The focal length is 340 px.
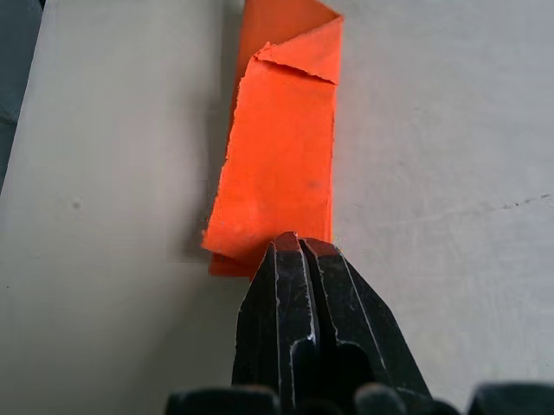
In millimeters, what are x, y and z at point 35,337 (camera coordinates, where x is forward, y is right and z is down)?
(89, -65, 35)

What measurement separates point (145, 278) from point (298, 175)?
57mm

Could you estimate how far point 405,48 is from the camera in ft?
0.470

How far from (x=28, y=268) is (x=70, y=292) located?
15 millimetres

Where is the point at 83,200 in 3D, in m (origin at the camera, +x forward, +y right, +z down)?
(0.110, -0.063, -0.002)

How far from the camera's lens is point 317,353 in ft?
0.198

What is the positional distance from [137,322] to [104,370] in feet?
0.045

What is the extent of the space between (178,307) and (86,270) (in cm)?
3.0

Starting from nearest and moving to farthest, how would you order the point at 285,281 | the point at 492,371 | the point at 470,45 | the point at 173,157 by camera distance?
1. the point at 285,281
2. the point at 492,371
3. the point at 173,157
4. the point at 470,45

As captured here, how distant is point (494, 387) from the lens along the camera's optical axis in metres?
0.046

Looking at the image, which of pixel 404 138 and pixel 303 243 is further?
pixel 404 138

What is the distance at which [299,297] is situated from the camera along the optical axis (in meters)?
0.066

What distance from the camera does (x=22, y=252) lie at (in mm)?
99

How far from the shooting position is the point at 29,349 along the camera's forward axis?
3.45 inches

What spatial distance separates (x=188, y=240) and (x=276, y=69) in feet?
0.223

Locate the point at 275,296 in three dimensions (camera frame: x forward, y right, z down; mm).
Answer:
(67, 0, 18)

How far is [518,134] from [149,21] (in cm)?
16.0

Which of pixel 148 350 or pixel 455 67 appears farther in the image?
pixel 455 67

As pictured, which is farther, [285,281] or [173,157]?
[173,157]

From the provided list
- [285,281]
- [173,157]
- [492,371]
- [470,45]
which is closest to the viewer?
[285,281]

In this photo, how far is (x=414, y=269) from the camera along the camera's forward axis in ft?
0.343

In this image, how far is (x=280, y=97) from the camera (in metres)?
0.118

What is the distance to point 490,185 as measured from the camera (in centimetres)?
11.9
